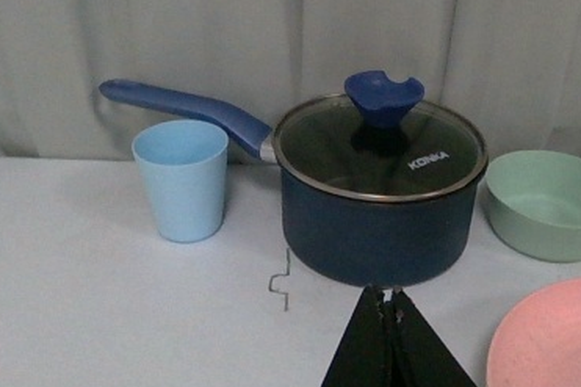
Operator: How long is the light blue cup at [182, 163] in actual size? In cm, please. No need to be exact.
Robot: Approximately 10 cm
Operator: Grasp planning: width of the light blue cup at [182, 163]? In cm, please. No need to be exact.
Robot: Approximately 6 cm
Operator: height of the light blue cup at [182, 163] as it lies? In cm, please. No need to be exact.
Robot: Approximately 9 cm
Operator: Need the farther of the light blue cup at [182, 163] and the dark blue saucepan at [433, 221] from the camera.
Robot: The light blue cup
